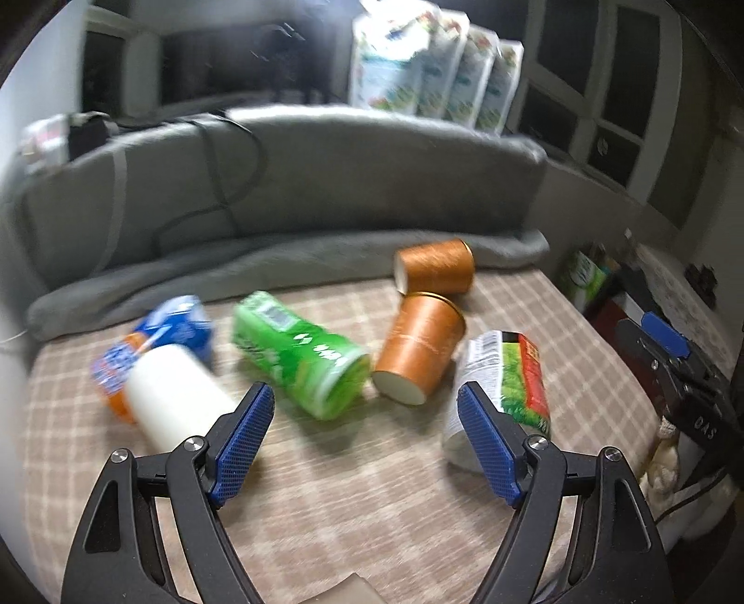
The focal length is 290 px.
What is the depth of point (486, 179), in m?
0.370
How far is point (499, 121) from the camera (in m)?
0.418
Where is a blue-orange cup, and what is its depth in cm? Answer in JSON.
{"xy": [158, 334], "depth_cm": 18.5}
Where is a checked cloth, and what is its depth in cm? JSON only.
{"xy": [353, 502], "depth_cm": 17.6}
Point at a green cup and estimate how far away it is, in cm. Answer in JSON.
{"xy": [302, 356], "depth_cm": 20.0}
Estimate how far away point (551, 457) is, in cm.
6.4
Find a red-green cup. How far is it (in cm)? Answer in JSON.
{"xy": [504, 390], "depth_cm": 16.9}
